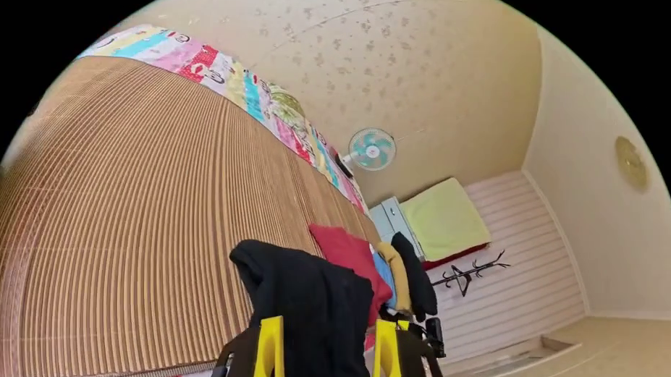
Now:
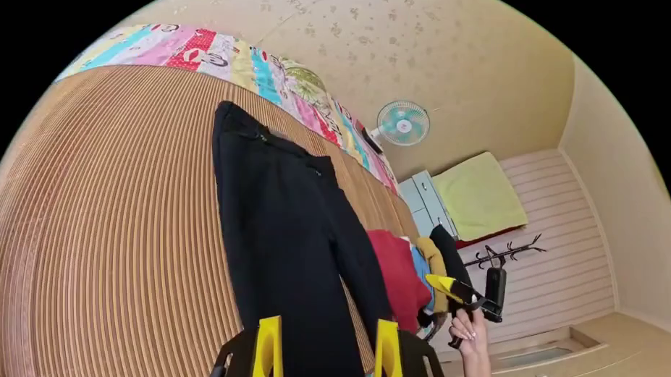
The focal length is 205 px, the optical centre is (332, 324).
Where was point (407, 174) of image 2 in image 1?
[377, 200]
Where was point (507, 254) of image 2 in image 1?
[473, 272]
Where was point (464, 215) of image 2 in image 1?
[430, 237]
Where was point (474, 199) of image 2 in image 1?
[439, 222]
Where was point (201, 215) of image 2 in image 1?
[189, 184]
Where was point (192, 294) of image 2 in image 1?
[171, 233]
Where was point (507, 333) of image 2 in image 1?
[479, 348]
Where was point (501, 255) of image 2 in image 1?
[467, 273]
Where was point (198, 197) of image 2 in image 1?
[188, 173]
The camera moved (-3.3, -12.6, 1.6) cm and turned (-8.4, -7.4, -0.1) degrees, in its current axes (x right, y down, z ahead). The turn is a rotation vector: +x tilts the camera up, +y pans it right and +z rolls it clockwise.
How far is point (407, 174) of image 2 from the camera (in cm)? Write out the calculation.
Same point in image 1: (377, 200)
Lens distortion: too large to triangulate
Estimated depth ≈ 191.3 cm
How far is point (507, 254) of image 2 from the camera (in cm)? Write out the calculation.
Same point in image 1: (473, 272)
Lens distortion: too large to triangulate
Estimated depth ≈ 171.4 cm
